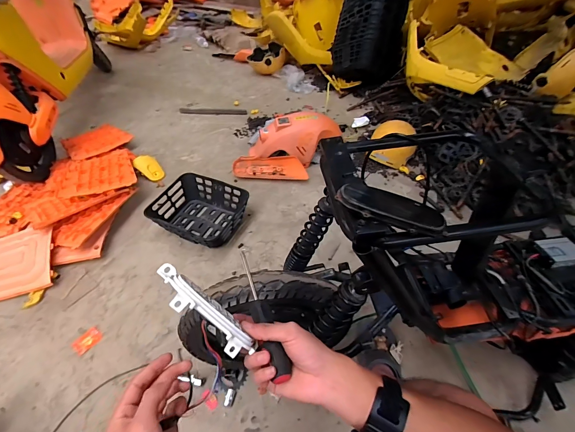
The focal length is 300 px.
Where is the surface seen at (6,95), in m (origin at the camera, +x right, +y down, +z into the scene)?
(-1.086, -0.466, 1.159)

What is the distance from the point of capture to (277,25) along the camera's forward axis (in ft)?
6.07

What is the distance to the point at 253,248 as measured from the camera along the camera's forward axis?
1.12 meters

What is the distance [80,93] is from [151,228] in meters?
1.42

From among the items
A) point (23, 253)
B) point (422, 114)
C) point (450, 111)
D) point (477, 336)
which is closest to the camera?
point (477, 336)

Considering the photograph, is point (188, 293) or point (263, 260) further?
point (263, 260)

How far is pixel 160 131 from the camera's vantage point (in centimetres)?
169.4

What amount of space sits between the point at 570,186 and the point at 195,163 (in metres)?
1.67

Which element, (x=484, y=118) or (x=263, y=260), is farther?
(x=484, y=118)

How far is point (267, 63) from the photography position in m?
2.00

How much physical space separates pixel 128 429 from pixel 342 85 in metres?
1.94

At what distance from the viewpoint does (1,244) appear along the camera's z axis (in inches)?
42.35

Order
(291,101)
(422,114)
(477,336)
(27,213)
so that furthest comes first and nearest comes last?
(291,101), (422,114), (27,213), (477,336)

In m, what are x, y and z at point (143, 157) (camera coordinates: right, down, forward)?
(-0.672, -0.274, 1.399)

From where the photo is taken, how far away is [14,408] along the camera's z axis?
2.597 ft

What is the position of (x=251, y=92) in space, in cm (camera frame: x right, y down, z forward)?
(-23.2, -79.4, 192.4)

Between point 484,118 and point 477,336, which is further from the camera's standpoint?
point 484,118

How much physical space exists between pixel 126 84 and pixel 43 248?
150.6 centimetres

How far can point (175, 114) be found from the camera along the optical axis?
1794 millimetres

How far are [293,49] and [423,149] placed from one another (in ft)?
3.60

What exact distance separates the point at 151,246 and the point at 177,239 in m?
0.10

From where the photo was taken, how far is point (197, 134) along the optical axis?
5.597ft

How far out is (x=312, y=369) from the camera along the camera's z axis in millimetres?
349
